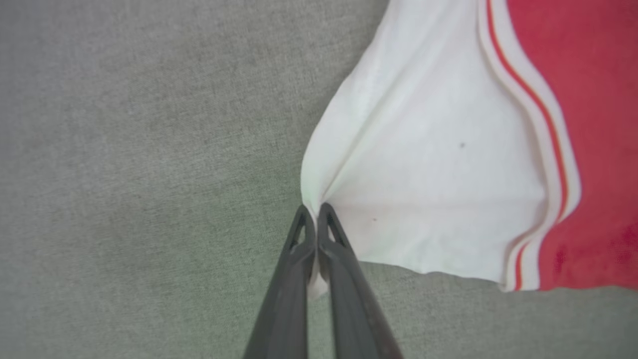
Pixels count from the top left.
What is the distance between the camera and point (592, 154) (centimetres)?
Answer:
11.2
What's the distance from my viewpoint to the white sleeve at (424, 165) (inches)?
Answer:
4.7
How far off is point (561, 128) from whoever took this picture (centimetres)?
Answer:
11.2
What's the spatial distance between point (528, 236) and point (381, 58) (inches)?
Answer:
4.5
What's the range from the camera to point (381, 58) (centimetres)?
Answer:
11.4
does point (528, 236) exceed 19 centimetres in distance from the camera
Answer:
No
